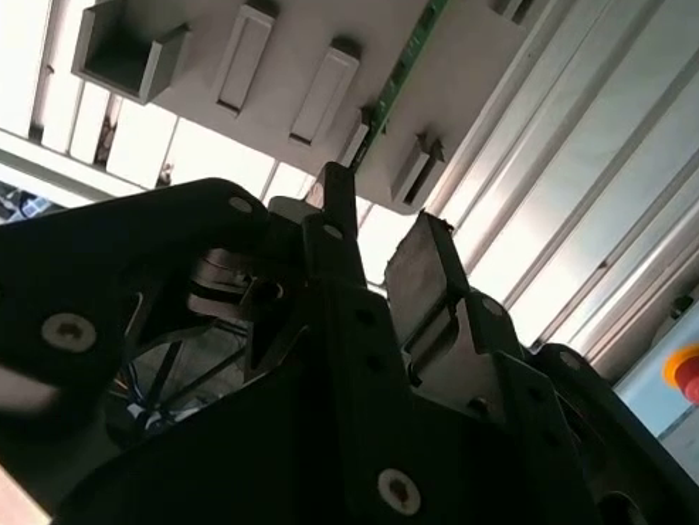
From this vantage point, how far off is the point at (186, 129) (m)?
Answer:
0.326 metres
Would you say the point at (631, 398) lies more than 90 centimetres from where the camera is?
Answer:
No
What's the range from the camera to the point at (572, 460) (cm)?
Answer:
8.5 centimetres
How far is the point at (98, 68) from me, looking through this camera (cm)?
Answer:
27.0 centimetres
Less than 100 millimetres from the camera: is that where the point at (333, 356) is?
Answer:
Yes
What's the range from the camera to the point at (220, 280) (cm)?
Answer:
10.8 centimetres
